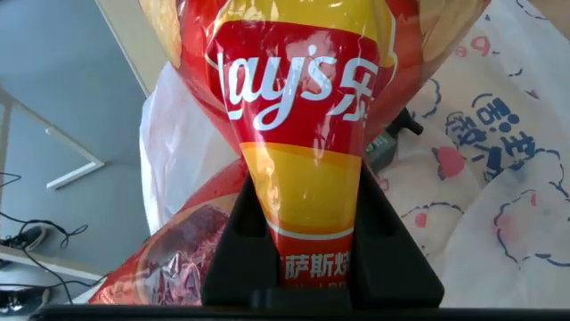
Give me the depth of pixel (153, 74). Tell me briefly.
Answer: Somewhere near 13 inches.
Camera distance of pixel (421, 106)? Tell me briefly.
Answer: Estimated at 10 inches.
Is pixel (392, 160) at less than 20 inches from the camera?
Answer: Yes.
Please estimate how far pixel (392, 160) lies from pixel (153, 74). Tell me briefly.
Answer: ~11 inches
